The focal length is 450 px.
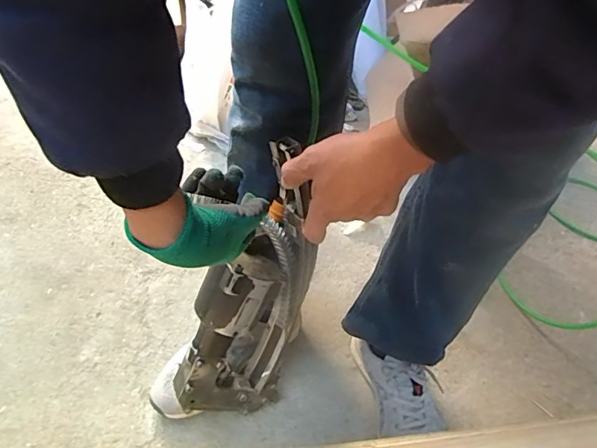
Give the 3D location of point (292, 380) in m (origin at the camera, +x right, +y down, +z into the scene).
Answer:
(-0.009, 0.259, 0.749)

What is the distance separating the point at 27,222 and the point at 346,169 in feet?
2.719

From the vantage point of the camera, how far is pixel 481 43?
0.304 m

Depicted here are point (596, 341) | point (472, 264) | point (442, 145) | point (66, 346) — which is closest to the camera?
point (442, 145)

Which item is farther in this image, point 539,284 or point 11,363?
point 539,284

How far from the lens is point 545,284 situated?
965mm

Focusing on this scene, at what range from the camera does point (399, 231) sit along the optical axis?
0.590 metres

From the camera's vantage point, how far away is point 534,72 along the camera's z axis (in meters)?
0.282

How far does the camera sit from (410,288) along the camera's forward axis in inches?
22.78

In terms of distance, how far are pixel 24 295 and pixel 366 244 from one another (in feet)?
2.201

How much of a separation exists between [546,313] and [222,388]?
664 millimetres

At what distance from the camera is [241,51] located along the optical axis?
455 mm

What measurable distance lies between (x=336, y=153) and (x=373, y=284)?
0.291m

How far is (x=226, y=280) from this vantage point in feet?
1.719

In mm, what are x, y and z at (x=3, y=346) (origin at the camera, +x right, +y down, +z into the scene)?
(-492, 205, 753)

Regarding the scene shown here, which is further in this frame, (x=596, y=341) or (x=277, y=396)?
(x=596, y=341)

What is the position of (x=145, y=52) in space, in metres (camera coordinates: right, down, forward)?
(-0.095, -0.107, 0.282)

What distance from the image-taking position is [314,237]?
19.69 inches

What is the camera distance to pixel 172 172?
0.344 meters

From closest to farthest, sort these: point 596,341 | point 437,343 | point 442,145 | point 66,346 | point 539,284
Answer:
point 442,145 < point 437,343 < point 66,346 < point 596,341 < point 539,284

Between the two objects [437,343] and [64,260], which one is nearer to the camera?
[437,343]

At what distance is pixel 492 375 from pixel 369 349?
9.55 inches

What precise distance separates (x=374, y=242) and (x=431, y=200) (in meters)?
0.477
